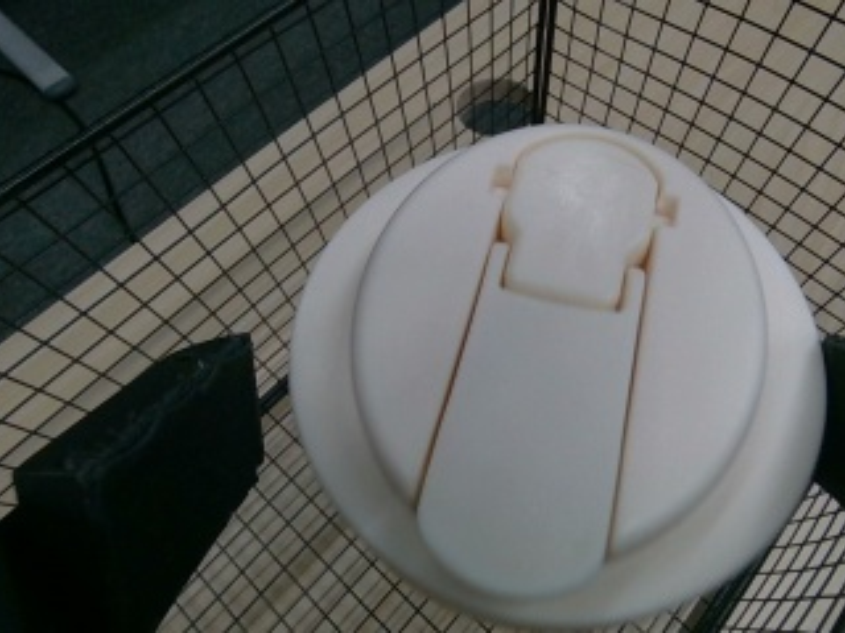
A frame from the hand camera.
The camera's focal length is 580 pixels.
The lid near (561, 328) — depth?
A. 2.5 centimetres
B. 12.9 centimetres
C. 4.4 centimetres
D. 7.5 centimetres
D.
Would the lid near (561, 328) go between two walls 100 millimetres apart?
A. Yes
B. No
A.
